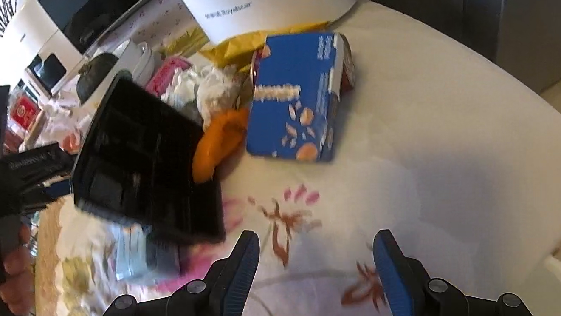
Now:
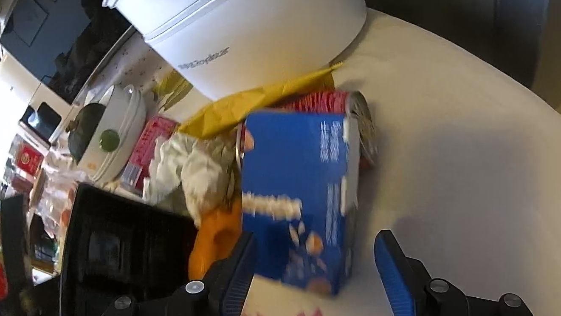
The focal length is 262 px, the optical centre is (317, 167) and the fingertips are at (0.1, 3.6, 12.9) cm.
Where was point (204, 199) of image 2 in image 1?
[217, 102]
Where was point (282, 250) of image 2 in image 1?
[280, 126]
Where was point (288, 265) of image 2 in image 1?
[283, 137]
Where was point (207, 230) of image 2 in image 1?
[218, 121]
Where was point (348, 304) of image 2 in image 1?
[329, 178]
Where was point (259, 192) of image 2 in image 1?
[268, 84]
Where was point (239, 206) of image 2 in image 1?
[248, 102]
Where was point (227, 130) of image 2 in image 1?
[244, 57]
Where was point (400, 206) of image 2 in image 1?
[372, 112]
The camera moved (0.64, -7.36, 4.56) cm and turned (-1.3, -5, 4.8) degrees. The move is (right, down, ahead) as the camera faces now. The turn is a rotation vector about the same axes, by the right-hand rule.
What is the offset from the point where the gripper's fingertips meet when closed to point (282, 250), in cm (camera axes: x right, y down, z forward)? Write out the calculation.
Same point in image 1: (280, 126)
Lens distortion: small
Without the rotation = (280, 126) rotated by (1.3, 5, -4.8) degrees = (299, 123)
Parallax in y = 123 - 250 = -127 px
Pixels from centre = 123 - 167 = -44 px
Depth = (focal length * move down - pixels from centre * move ahead) / parallax = (262 * (-7.36) - (-44) * 4.56) / (-127) = (-1928.32 - (-200.64)) / (-127) = -1727.68 / (-127) = 13.6 cm
Right of the camera: about -1.9 cm
Down from the camera: about 4.5 cm
Offset = (right, down, depth) - fingertips = (-1.9, 4.5, 13.6) - (0.1, 3.6, 12.9) = (-2.0, 0.9, 0.7) cm
If I closed now, would that point be between the fingertips? maybe
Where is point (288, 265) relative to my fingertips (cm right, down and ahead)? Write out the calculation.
Same point in image 1: (283, 137)
Lens distortion: small
Without the rotation = (283, 137) rotated by (1.3, 5, -4.8) degrees = (303, 133)
Parallax in y = 133 - 265 = -132 px
Pixels from centre = 133 - 167 = -34 px
Depth = (focal length * move down - pixels from centre * move ahead) / parallax = (262 * (-7.36) - (-34) * 4.56) / (-132) = (-1928.32 - (-155.04)) / (-132) = -1773.28 / (-132) = 13.4 cm
Right of the camera: about -1.6 cm
Down from the camera: about 5.4 cm
Offset = (right, down, depth) - fingertips = (-1.6, 5.4, 13.4) - (0.1, 3.6, 12.9) = (-1.7, 1.8, 0.5) cm
If I closed now, would that point be between the fingertips? no
